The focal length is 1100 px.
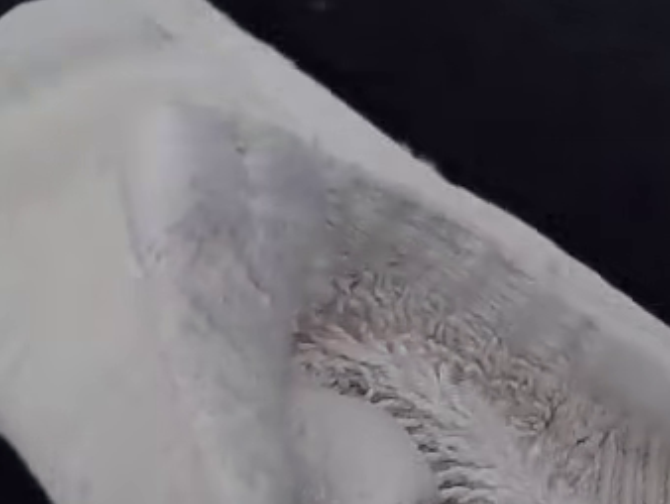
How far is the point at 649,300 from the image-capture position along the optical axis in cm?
18.4

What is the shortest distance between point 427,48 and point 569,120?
0.124 ft

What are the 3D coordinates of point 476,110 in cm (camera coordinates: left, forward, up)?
(-2.9, 21.7, 2.9)

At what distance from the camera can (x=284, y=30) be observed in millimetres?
246

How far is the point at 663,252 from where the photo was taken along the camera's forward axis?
0.187 metres

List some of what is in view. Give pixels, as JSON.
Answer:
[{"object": "towel", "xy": [58, 213]}]

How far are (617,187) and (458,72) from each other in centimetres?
4.5

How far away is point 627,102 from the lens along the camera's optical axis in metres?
0.204

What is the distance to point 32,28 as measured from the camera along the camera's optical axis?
9.58 inches

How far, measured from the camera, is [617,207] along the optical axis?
0.641 ft

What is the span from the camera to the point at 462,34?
0.745ft

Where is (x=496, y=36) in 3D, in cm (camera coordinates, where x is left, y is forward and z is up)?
(-3.4, 22.4, 4.6)

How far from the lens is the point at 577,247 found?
0.194 m
